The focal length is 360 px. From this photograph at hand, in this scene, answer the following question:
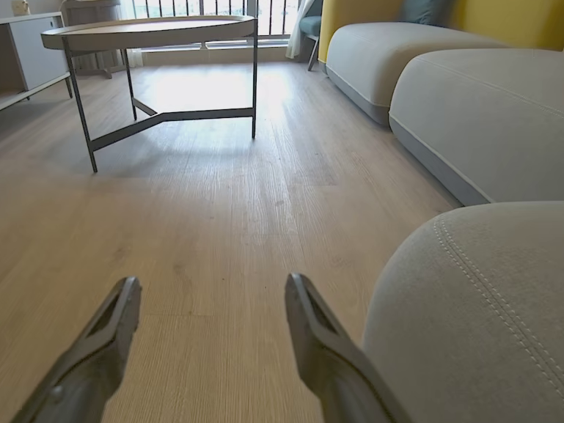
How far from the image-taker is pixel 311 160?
4.533 feet

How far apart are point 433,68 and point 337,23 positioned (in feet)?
4.547

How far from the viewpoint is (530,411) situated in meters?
0.243

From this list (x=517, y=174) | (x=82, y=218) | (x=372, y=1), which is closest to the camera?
(x=517, y=174)

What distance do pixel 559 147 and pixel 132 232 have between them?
0.945 meters

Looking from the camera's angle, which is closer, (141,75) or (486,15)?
(486,15)

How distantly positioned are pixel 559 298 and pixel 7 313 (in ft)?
2.886

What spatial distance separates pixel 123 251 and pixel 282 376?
20.16 inches

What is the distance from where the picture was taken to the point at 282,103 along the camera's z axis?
2.033 meters

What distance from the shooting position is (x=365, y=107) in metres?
1.732

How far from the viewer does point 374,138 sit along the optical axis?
1584 mm

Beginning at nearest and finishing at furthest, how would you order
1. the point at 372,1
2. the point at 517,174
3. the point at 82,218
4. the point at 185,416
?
the point at 185,416, the point at 517,174, the point at 82,218, the point at 372,1

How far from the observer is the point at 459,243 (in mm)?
375

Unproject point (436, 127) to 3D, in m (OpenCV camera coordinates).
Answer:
(0.444, -0.245, 1.169)

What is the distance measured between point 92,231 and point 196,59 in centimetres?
260.5

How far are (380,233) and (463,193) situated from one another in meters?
0.252

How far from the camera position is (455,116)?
42.38 inches

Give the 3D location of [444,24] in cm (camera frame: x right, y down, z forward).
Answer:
(83.4, -97.3, 209.1)

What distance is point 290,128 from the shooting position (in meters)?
1.686

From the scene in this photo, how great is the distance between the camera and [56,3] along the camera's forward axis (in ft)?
8.456

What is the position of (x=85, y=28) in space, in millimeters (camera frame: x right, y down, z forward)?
(-728, -692, 1262)

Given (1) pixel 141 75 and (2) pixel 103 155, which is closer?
(2) pixel 103 155

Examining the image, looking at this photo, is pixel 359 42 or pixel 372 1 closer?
pixel 359 42
